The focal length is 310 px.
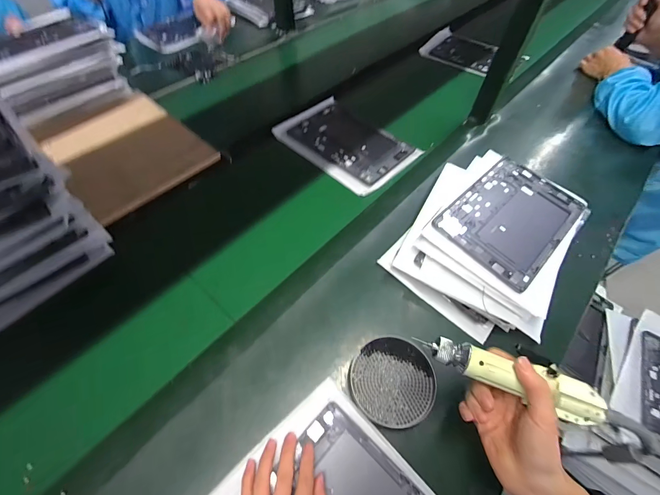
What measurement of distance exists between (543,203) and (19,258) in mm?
799

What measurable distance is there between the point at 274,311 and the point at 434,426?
265 millimetres

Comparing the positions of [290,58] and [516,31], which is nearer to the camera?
[516,31]

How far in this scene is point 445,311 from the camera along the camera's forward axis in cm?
48.9

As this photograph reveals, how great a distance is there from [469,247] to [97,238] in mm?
574

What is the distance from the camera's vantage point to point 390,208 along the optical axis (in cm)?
59.1

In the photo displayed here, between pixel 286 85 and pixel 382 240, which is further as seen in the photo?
pixel 286 85

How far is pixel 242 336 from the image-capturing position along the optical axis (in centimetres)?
44.5

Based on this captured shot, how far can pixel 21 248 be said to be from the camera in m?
0.40

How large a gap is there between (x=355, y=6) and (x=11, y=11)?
3.540ft

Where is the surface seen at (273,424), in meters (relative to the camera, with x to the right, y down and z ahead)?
(-0.072, 0.226, 0.398)

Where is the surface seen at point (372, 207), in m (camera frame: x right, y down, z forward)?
(0.082, -0.076, 0.604)

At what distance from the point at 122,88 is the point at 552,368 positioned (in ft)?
3.20

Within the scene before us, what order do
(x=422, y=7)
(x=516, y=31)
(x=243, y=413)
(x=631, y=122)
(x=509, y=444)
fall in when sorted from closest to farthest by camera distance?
(x=509, y=444) → (x=243, y=413) → (x=516, y=31) → (x=631, y=122) → (x=422, y=7)

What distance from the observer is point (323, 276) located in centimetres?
51.4

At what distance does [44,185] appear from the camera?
1.250 feet

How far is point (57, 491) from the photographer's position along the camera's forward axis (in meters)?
0.34

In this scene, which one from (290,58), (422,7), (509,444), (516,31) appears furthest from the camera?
(422,7)

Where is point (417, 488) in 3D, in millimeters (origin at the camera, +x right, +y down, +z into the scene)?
(102, 281, 366)

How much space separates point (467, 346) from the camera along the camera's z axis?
1.127 ft

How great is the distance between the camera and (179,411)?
39.5 cm

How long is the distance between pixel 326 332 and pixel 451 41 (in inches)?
41.12

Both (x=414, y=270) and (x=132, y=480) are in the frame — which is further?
(x=414, y=270)
